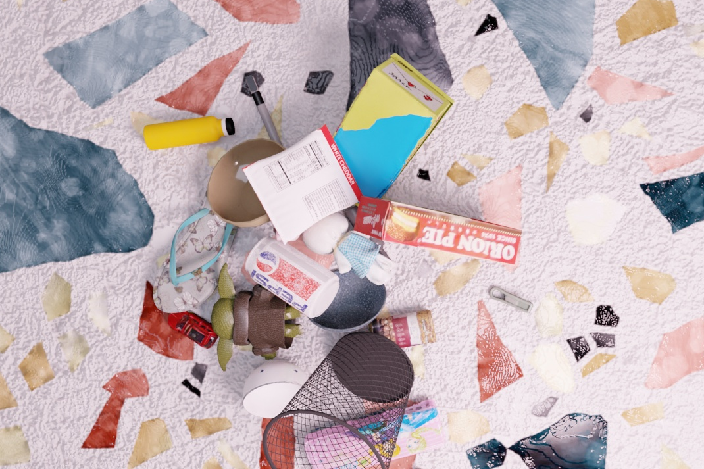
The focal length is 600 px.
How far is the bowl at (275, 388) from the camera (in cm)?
99.7
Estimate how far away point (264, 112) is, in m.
1.011
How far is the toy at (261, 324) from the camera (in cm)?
99.9
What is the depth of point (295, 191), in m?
0.888
